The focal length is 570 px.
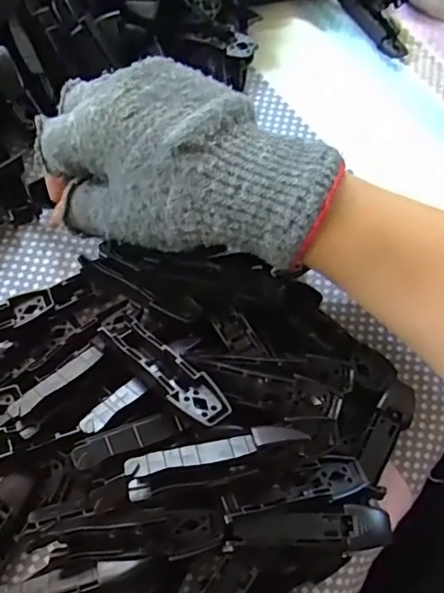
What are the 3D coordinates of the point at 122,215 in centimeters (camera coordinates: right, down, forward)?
(-4.6, -3.6, 26.4)

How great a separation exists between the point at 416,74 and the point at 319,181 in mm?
207

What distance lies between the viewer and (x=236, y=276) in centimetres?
27.4

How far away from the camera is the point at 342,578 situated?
254 millimetres

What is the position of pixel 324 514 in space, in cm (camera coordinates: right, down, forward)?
(4.1, 8.8, 22.5)

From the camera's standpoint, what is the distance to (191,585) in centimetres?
24.0

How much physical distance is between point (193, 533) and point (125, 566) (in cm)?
3.0

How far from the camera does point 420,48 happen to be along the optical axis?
0.421 m

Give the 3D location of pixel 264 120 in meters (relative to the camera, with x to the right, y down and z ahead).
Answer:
(0.024, -0.107, 0.374)

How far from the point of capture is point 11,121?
1.033 ft

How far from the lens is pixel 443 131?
15.33 inches

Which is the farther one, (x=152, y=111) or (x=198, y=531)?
(x=152, y=111)

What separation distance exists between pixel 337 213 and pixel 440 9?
0.253 m

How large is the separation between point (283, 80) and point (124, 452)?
0.924 feet

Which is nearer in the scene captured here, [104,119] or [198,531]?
[198,531]

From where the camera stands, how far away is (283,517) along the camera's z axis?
0.734 ft

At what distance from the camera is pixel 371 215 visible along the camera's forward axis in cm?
26.0

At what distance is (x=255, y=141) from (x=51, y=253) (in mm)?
127

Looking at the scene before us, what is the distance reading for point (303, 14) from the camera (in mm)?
422

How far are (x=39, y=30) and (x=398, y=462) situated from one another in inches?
11.78
